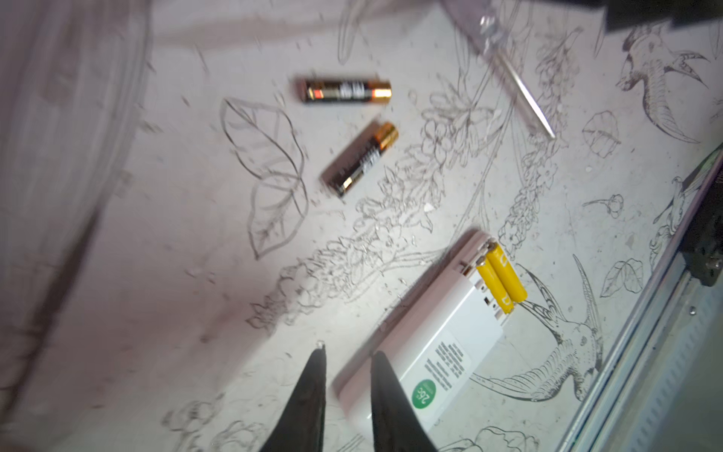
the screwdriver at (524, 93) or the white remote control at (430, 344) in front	white remote control
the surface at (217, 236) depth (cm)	11
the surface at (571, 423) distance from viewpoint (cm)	22
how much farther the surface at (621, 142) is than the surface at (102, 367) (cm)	10
